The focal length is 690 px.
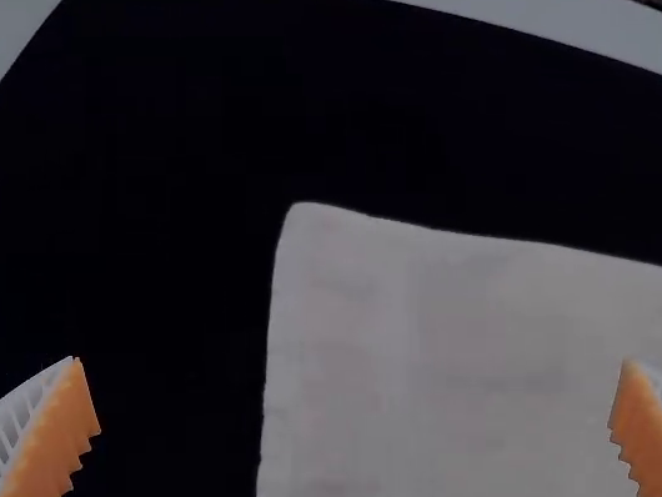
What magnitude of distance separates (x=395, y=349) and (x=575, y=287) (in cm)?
15.1

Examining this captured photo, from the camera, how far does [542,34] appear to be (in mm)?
745

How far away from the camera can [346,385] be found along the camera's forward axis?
378 mm

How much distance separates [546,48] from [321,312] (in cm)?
47.5

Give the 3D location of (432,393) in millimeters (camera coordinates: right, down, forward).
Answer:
(58, 83, 383)

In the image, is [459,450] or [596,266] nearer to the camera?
[459,450]

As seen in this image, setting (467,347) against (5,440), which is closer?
(5,440)

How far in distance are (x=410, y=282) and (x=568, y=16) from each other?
55.6cm

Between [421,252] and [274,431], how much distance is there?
16.7cm

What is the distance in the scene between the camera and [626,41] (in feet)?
2.62

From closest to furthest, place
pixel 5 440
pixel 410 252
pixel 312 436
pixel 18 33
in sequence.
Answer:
pixel 5 440
pixel 312 436
pixel 410 252
pixel 18 33

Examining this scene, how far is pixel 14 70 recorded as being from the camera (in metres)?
0.53

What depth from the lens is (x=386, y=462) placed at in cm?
35.0

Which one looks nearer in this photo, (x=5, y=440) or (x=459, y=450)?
(x=5, y=440)

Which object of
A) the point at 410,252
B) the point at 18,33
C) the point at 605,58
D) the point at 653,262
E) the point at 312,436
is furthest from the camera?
the point at 605,58

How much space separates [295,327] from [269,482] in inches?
3.92

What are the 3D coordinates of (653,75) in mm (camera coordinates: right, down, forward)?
(395, -217, 740)

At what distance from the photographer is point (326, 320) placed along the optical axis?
40.6 cm

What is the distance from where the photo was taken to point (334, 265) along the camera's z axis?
0.44 metres

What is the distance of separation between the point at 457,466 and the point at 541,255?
0.19 metres

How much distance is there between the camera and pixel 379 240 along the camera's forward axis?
1.502 feet

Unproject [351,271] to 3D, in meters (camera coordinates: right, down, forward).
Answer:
(0.013, 0.015, 0.435)

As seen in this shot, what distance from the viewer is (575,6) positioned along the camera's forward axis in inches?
32.97
